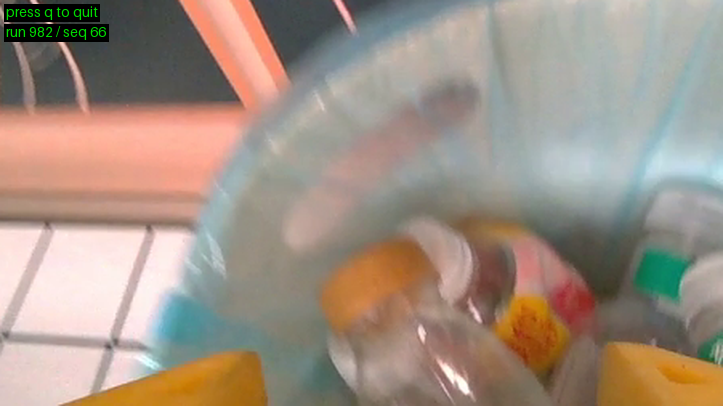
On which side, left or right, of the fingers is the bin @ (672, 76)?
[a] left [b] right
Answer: b
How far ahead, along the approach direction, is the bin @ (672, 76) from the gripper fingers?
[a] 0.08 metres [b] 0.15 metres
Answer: b
